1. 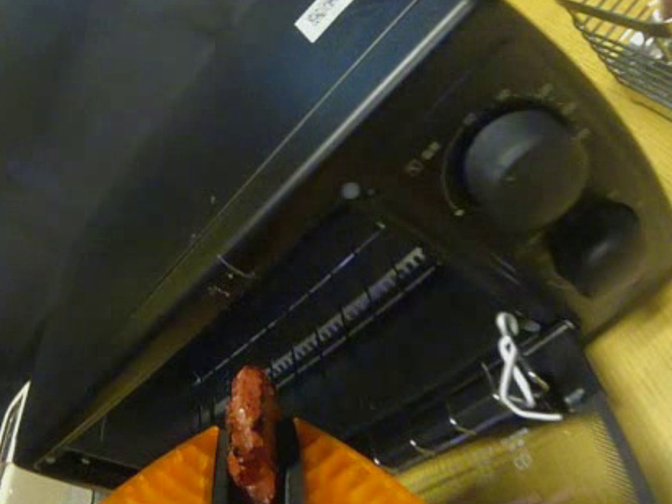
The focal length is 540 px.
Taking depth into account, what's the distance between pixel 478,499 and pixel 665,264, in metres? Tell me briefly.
Straight-line distance, pixel 478,499 to pixel 665,264: 0.155 m.
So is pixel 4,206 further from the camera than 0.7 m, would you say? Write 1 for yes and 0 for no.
0
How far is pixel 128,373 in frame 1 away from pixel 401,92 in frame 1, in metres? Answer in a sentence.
Measured in 3D, the distance from pixel 128,373 in frame 1 to pixel 401,92 in frame 1 is 0.144 m.
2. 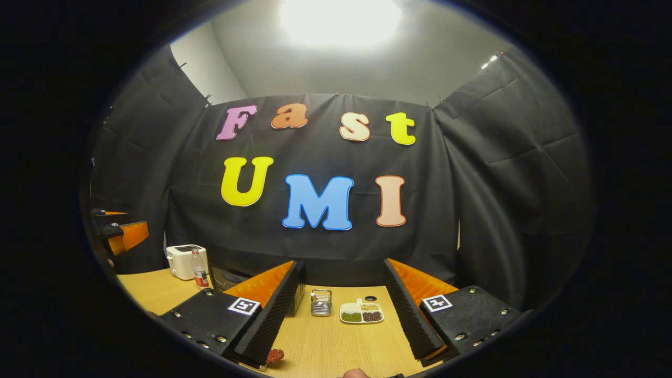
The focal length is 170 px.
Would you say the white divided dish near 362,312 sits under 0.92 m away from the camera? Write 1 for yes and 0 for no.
1
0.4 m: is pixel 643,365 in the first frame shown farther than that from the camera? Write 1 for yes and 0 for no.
0
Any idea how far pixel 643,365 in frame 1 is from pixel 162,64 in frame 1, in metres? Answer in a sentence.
The estimated distance from pixel 162,64 in frame 1 to pixel 643,365 in frame 1 is 0.457 m.
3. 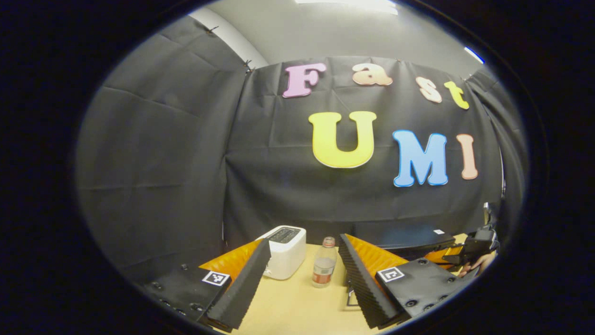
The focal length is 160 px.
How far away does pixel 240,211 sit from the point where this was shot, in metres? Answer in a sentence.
Measured from the camera, pixel 240,211 is 0.829 m away.
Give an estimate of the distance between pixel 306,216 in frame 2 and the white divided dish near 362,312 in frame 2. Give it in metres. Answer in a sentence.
A string stretched from pixel 306,216 in frame 2 to the white divided dish near 362,312 in frame 2 would measure 0.523 m.
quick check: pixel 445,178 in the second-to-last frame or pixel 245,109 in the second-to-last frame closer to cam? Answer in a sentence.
Checking pixel 445,178 in the second-to-last frame against pixel 245,109 in the second-to-last frame, the one with less depth is pixel 445,178 in the second-to-last frame.
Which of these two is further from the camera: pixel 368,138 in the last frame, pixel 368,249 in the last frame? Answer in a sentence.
Comparing how far pixel 368,138 in the last frame and pixel 368,249 in the last frame are from the camera, the farther is pixel 368,138 in the last frame.
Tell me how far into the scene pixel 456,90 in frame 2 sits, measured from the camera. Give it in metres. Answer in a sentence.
The z-distance from the camera to pixel 456,90 in frame 2 is 0.705 m.
